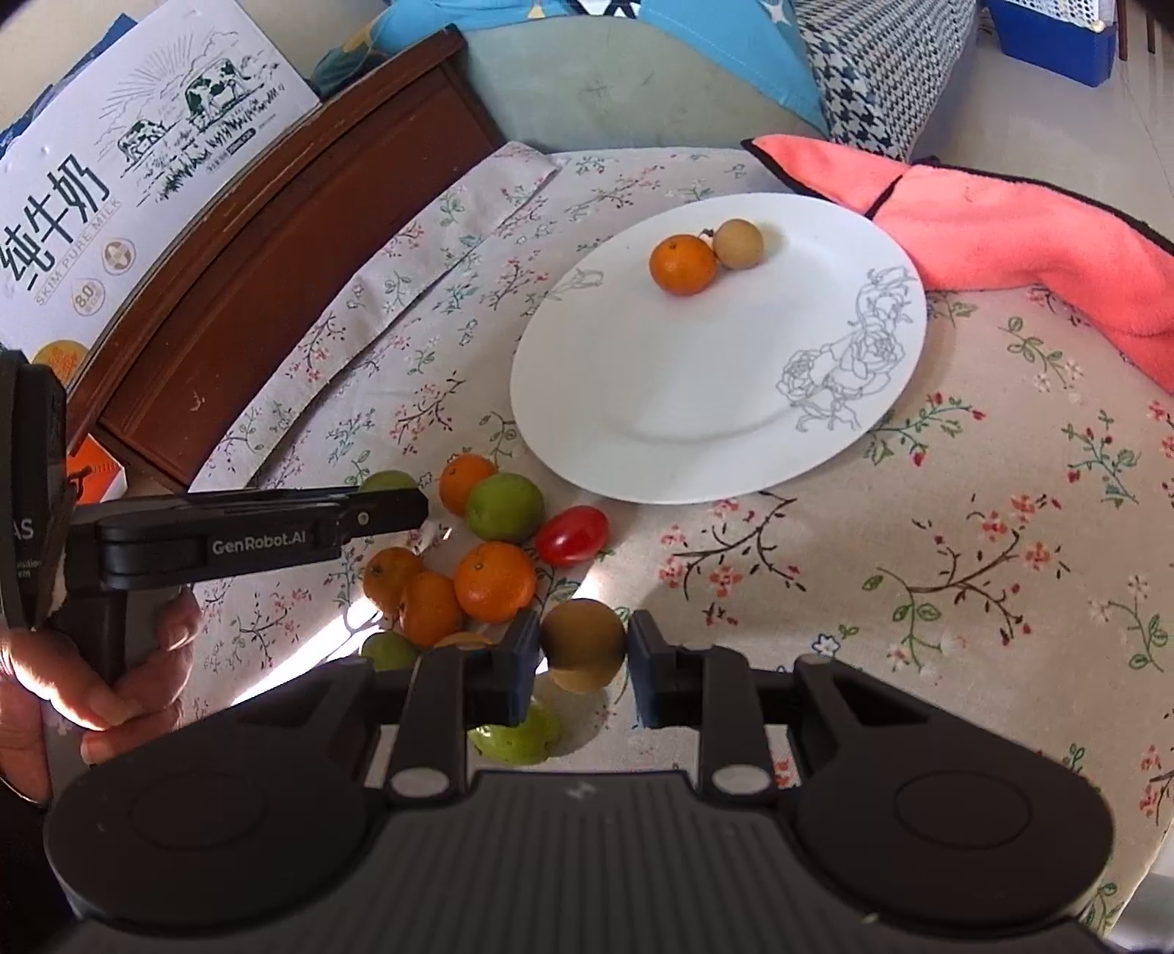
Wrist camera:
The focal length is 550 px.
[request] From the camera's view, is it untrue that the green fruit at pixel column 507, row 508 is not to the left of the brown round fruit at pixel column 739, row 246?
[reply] yes
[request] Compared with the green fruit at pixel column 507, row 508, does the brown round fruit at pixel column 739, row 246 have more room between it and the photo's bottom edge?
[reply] yes
